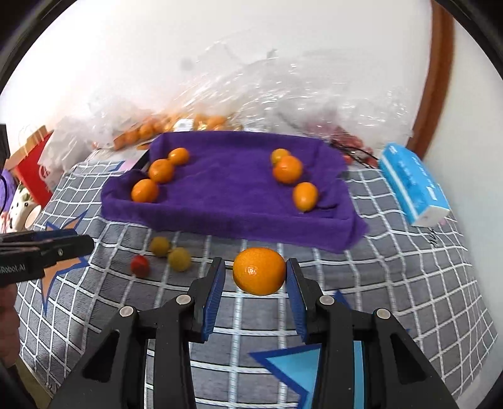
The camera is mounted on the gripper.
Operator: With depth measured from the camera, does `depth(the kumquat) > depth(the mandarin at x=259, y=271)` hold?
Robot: Yes.
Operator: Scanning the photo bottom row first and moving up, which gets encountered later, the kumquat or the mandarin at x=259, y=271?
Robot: The kumquat.
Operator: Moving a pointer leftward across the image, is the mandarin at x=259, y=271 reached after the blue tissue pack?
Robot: Yes.
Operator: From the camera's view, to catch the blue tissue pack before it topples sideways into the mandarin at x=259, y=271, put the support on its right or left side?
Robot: Left.
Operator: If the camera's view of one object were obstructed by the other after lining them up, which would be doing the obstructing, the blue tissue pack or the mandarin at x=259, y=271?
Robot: The mandarin.
